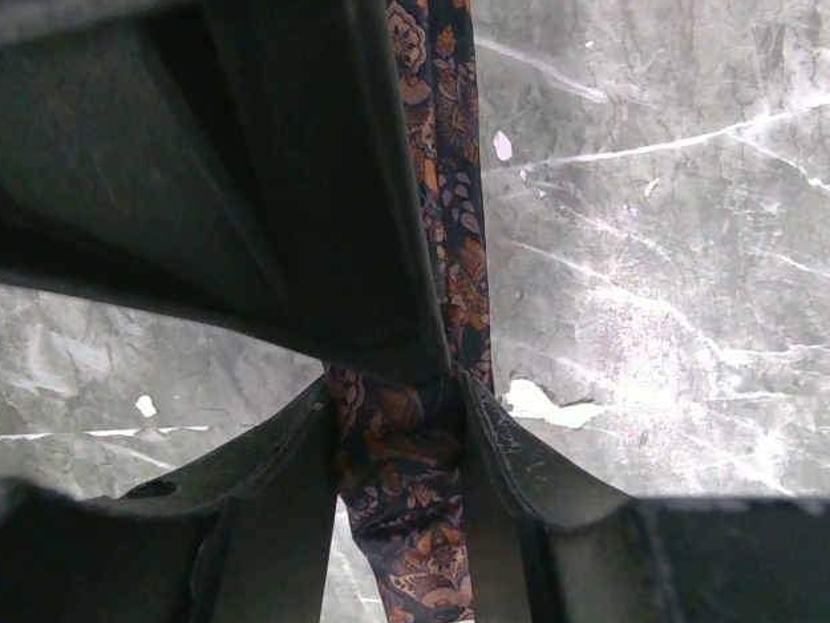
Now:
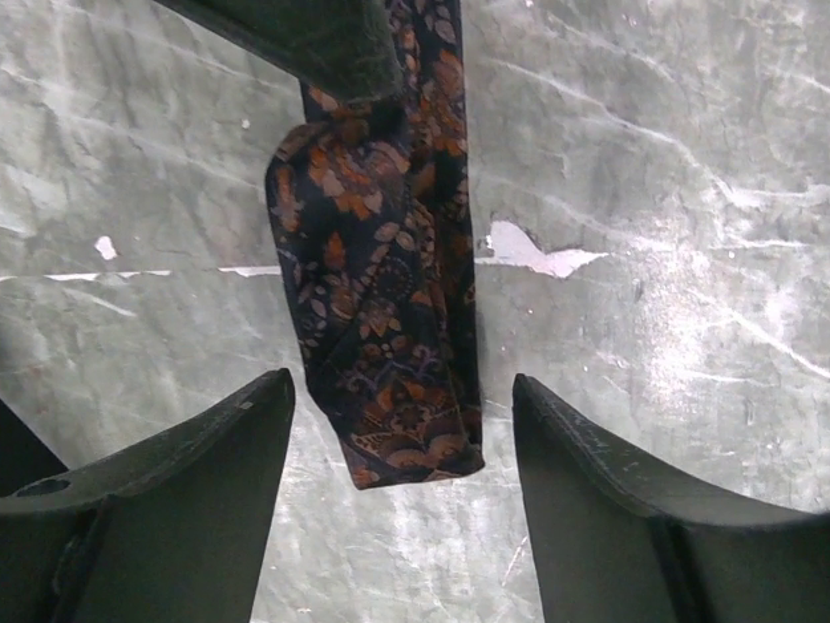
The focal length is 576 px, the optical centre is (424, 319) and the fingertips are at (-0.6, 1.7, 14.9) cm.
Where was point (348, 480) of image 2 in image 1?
[381, 619]
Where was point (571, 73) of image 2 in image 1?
[580, 253]
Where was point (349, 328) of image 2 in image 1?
[397, 500]
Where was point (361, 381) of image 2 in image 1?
[404, 530]
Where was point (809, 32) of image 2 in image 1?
[783, 220]
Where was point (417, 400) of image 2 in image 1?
[453, 542]
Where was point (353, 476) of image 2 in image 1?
[389, 617]
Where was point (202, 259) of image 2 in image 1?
[240, 416]
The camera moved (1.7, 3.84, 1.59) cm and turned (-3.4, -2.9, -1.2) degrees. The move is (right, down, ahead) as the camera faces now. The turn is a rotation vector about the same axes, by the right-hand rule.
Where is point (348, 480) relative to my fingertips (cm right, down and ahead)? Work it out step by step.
Match in image 1: (381, 619)
Lens distortion: small
Corrected for the turn = (381, 619) rotated by (3.4, 2.9, 1.2) degrees = (405, 575)
Disparity in y = 575 − 480 = 95 px
Pixels from centre = 575 − 319 = 256 px
Depth = (focal length × move down − pixels from centre × move ahead) / disparity = (576 × 3.84 − 256 × 1.59) / 95 = (2211.84 − 407.04) / 95 = 1804.8 / 95 = 19.0 cm
Right of the camera = (x − centre x) × depth / focal length = (348 − 424) × 19.0 / 576 = -2.5 cm
Down from the camera = (y − centre y) × depth / focal length = (480 − 319) × 19.0 / 576 = 5.3 cm
From the fingertips = (right, down, depth) − fingertips = (-2.5, 5.3, 19.0) − (-0.6, 1.7, 14.9) = (-1.9, 3.6, 4.1) cm
Would the fingertips close on that exact spot? no
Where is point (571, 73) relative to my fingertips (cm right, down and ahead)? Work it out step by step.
Match in image 1: (580, 253)
Lens distortion: small
Corrected for the turn = (580, 253) rotated by (3.4, 2.9, 1.2) degrees = (615, 220)
Disparity in y = 220 − 73 = 147 px
Pixels from centre = 220 − 319 = -99 px
Depth = (focal length × move down − pixels from centre × move ahead) / disparity = (576 × 3.84 − (-99) × 1.59) / 147 = (2211.84 − (-157.41)) / 147 = 2369.25 / 147 = 16.1 cm
Right of the camera = (x − centre x) × depth / focal length = (571 − 424) × 16.1 / 576 = 4.1 cm
Down from the camera = (y − centre y) × depth / focal length = (73 − 319) × 16.1 / 576 = -6.9 cm
From the fingertips = (right, down, depth) − fingertips = (4.1, -6.9, 16.1) − (-0.6, 1.7, 14.9) = (4.7, -8.6, 1.2) cm
Would the fingertips close on that exact spot? no
